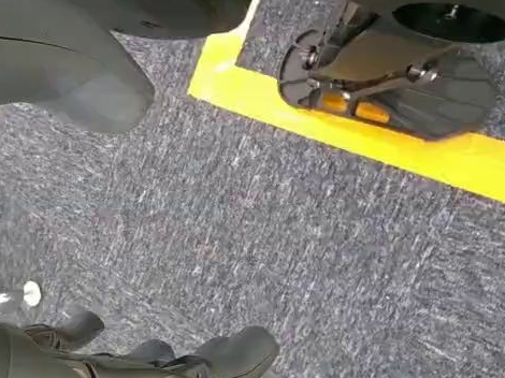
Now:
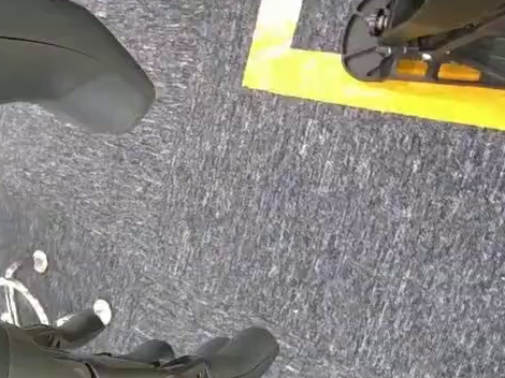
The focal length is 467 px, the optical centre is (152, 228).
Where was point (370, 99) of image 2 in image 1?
[297, 124]
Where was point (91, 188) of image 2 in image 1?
[34, 171]
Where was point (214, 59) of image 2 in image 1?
[164, 64]
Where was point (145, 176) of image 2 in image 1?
[87, 167]
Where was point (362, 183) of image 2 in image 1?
[283, 199]
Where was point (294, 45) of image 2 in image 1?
[239, 63]
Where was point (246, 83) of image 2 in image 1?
[191, 91]
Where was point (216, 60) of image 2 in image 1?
[166, 65]
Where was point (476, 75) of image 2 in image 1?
[386, 118]
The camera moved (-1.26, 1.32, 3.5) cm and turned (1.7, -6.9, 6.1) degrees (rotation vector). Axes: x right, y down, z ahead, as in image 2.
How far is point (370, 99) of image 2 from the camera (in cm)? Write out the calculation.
Match in image 1: (297, 124)
Lens distortion: small
With the camera's turn undone = (297, 124) rotated by (-1.7, 6.9, -6.1) degrees = (348, 116)
Parallax in x = 348 − 370 = -22 px
Pixels from centre = 348 − 152 = 196 px
Depth = (focal length × move right − pixels from centre × move ahead) ÷ parallax = (467 × (-1.26) − 196 × 3.5) ÷ (-22) = (-588.42 − 686) ÷ (-22) = -1274.42 ÷ (-22) = 57.9 cm
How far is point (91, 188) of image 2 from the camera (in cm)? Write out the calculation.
Match in image 1: (34, 171)
Lens distortion: small
With the camera's turn undone = (34, 171) rotated by (-1.7, 6.9, -6.1) degrees = (88, 196)
Parallax in y = 196 − 188 = 8 px, too small to triangulate
Depth by eye ≈ 93.4 cm
